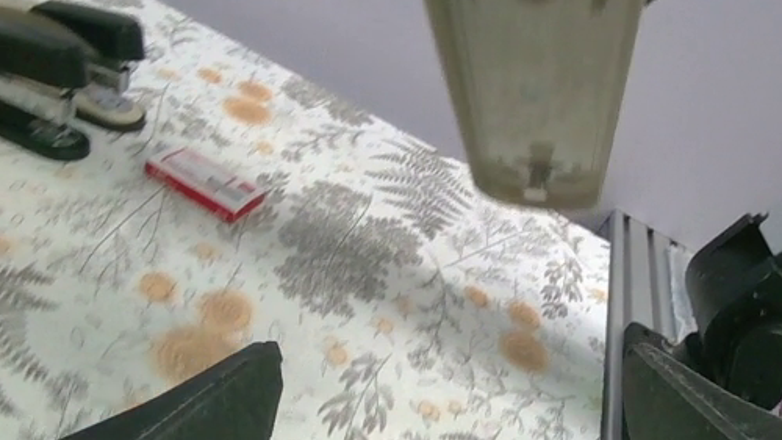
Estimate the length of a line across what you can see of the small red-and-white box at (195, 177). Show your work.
Real size ~ 7.3 cm
Edges: (157, 155), (250, 209)
Size in pixels = sqrt((250 - 157)**2 + (209 - 155)**2) = 108 px
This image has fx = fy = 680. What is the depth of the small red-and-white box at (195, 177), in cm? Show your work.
Depth = focal length * real size / size in pixels = 680 * 7.3 / 108 = 46.0 cm
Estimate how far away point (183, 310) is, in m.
0.367
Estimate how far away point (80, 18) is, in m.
0.426
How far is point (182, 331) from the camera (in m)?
0.357
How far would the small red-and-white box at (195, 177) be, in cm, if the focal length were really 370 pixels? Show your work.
Depth = focal length * real size / size in pixels = 370 * 7.3 / 108 = 25.0 cm
